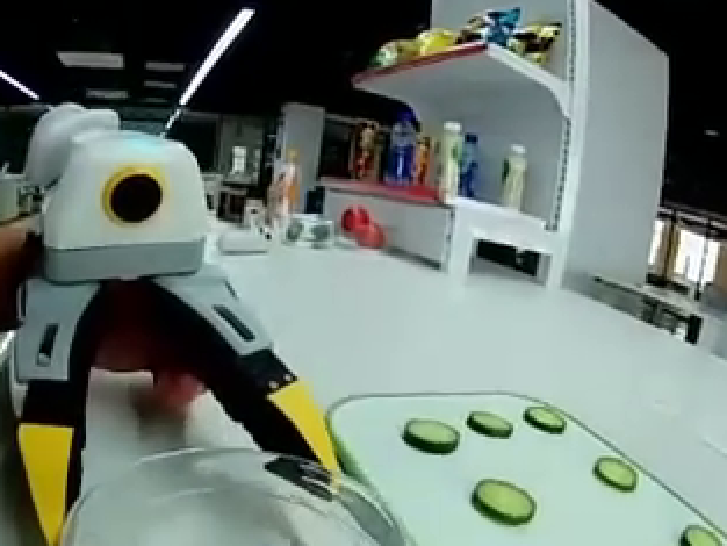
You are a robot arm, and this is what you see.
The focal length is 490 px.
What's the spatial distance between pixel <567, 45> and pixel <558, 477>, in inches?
It's about 49.3 in.

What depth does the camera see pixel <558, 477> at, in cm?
Its depth is about 25.2 cm.

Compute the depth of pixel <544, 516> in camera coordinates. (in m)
Looks like 0.211 m.

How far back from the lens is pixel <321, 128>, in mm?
It's roughly 6738 mm from the lens.

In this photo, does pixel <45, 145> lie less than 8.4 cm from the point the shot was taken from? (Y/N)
N

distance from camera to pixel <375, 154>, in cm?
About 152.8 cm from the camera.

